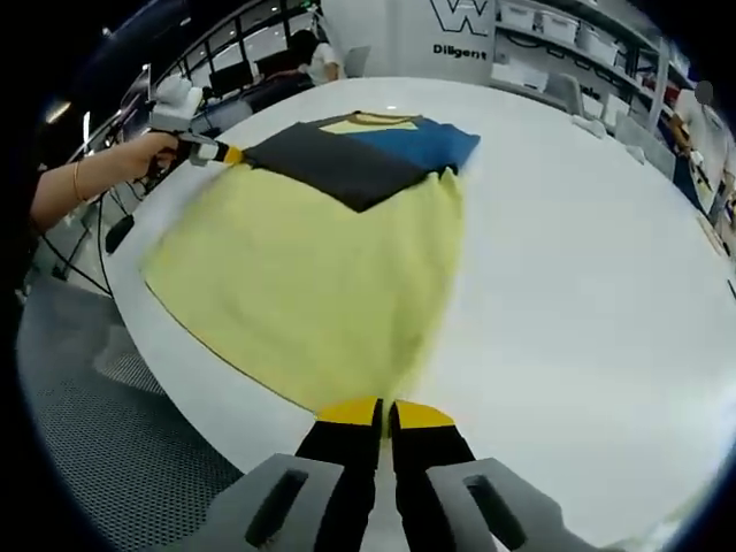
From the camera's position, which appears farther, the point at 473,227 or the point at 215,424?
the point at 473,227

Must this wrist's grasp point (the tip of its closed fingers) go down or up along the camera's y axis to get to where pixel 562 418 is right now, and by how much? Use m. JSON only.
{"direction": "down", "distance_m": 0.021}

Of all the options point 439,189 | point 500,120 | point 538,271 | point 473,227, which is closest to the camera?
point 538,271

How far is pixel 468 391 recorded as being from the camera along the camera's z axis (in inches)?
4.59

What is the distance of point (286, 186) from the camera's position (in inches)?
9.18

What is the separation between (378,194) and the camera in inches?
8.22

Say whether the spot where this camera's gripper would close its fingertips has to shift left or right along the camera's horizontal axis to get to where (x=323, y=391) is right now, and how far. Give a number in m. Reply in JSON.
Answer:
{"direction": "left", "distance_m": 0.043}

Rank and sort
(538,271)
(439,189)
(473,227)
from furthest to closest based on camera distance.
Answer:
(439,189) > (473,227) > (538,271)

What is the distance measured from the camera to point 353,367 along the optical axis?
128 millimetres

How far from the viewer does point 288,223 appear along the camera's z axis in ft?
0.651

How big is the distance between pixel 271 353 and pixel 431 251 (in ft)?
0.419

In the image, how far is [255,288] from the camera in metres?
0.162

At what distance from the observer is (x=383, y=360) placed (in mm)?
129

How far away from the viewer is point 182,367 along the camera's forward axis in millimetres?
130

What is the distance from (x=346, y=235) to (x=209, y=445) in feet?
0.604

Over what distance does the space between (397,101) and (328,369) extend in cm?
56.4

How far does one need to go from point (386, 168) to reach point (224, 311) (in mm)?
205

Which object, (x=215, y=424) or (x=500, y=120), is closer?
(x=215, y=424)

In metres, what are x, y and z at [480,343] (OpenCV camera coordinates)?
(0.058, 0.032, 0.131)

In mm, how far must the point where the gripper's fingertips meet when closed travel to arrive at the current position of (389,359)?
18

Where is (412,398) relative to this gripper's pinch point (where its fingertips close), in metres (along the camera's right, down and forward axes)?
(0.005, 0.003, -0.010)

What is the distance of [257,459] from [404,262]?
0.157 metres

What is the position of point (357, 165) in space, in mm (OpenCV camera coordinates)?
(-27, -136, 243)

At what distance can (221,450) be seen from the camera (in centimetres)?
10.0

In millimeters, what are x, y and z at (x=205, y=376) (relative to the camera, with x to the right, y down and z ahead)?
(-122, 61, 127)

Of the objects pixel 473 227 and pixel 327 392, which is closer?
pixel 327 392

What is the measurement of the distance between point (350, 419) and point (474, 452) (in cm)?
7.0
